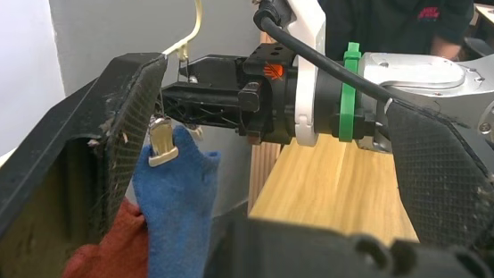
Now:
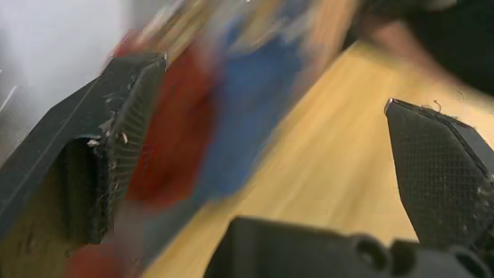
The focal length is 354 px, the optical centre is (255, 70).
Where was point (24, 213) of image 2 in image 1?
on the gripper
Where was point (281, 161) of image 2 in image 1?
out of view
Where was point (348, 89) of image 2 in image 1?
[314, 205]
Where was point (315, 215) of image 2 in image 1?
out of view
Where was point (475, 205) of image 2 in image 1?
on the gripper
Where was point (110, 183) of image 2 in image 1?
on the gripper
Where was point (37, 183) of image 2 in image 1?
on the gripper
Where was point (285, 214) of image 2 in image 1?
out of view
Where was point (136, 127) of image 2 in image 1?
on the gripper
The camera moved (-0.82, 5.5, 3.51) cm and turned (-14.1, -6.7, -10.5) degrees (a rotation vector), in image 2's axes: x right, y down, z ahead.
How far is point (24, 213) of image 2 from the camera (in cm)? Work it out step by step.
Match in image 1: it moves with the camera, so can't triangulate
Depth ≈ 5.1 cm
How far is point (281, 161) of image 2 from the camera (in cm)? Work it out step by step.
Match in image 1: out of view, so can't triangulate
Depth ≈ 36.3 cm
